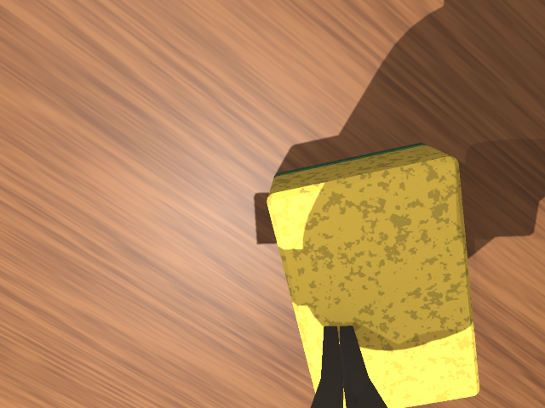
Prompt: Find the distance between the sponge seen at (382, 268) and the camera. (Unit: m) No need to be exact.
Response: 0.14 metres

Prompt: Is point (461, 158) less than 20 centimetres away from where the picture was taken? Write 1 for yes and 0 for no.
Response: 1

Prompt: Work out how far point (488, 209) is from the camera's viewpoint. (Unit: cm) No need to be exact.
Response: 17 centimetres

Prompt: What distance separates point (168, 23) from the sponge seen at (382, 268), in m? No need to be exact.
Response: 0.13 metres

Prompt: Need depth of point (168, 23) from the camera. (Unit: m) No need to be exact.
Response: 0.16 metres

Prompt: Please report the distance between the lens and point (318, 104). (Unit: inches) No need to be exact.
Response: 6 inches

